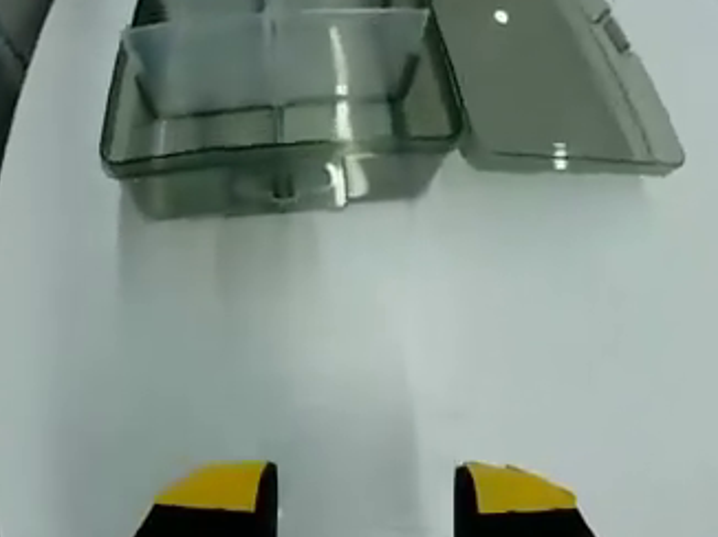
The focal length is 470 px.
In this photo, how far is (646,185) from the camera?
204 mm

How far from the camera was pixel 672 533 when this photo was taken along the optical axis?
0.151 m

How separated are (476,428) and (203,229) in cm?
12.7

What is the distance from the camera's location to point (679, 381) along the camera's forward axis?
0.570 ft

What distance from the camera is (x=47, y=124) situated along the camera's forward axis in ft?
0.586

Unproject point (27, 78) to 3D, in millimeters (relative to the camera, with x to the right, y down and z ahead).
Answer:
(-176, -99, 186)

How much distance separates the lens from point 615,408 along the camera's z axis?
167 millimetres

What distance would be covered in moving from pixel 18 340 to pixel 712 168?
366 mm

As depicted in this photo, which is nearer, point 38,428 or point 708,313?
point 38,428

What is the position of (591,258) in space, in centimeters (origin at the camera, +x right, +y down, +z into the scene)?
(10.2, -0.4, 18.7)

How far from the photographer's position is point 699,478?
160mm

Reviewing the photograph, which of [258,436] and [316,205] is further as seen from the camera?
[316,205]

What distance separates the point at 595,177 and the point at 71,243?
0.236 metres

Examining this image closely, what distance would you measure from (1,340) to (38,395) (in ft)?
0.099

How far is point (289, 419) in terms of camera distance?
0.507ft

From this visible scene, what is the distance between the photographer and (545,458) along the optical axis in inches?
6.25

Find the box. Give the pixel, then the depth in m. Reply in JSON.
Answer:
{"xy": [280, 172], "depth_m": 0.145}

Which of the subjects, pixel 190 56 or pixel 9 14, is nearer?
pixel 190 56
